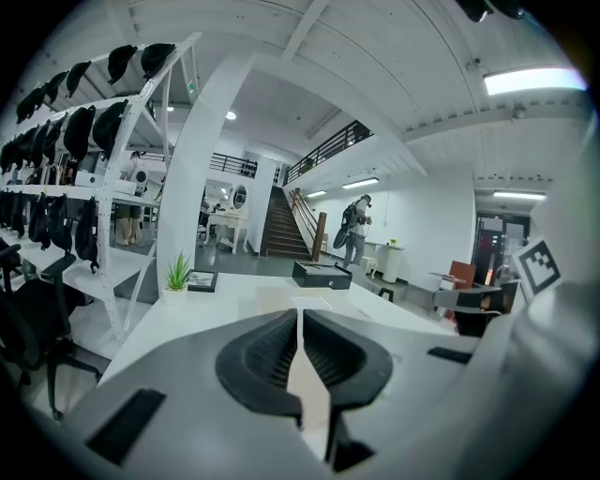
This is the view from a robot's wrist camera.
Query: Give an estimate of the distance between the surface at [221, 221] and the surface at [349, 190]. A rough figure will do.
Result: around 4.2 meters
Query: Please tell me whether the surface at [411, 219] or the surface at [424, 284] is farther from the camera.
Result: the surface at [411, 219]
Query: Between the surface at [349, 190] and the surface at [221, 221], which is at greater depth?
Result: the surface at [349, 190]
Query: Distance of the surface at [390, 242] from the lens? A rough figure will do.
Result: around 2.9 meters
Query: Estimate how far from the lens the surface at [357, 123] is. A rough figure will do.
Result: around 3.1 meters
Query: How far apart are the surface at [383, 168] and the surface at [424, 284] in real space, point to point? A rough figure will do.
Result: around 3.0 meters
